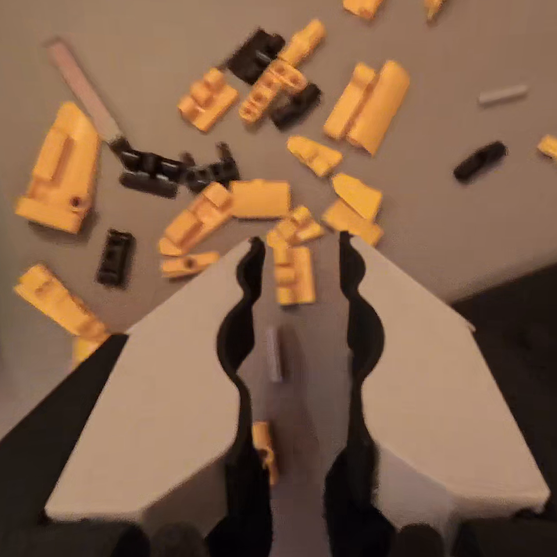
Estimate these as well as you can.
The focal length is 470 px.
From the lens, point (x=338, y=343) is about 20 centimeters away.
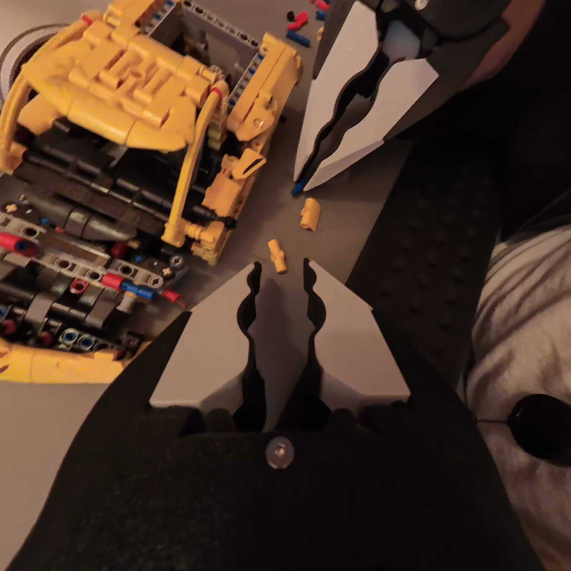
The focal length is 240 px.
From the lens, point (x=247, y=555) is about 4 centimeters away.
